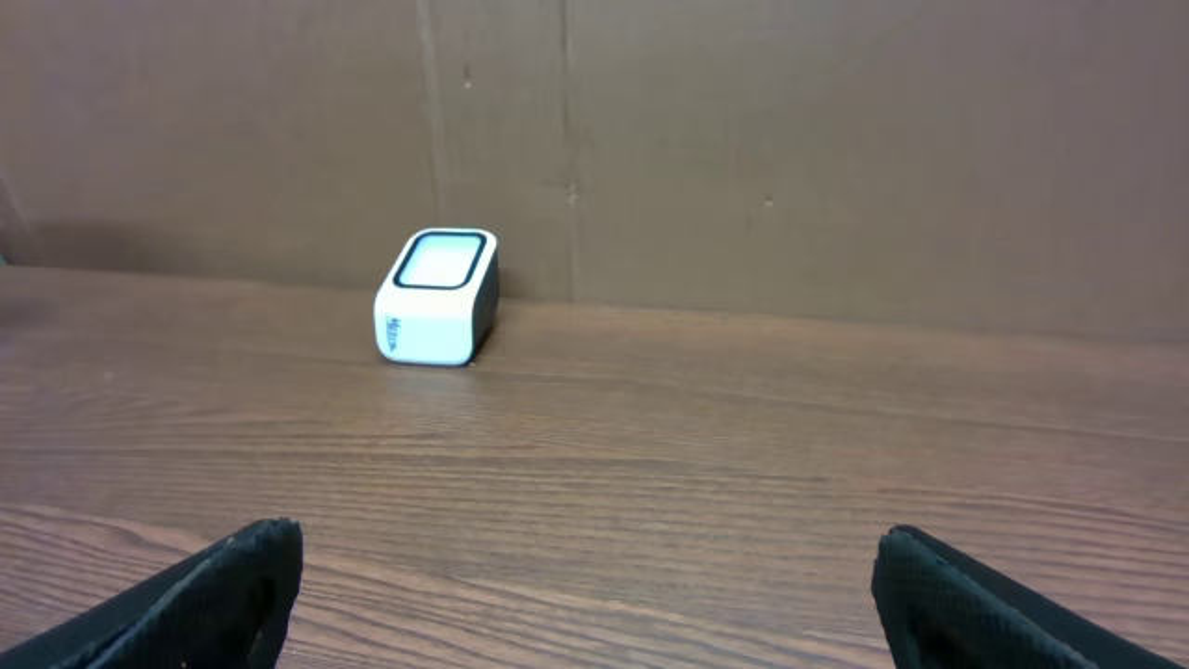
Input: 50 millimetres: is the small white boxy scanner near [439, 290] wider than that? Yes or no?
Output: Yes.
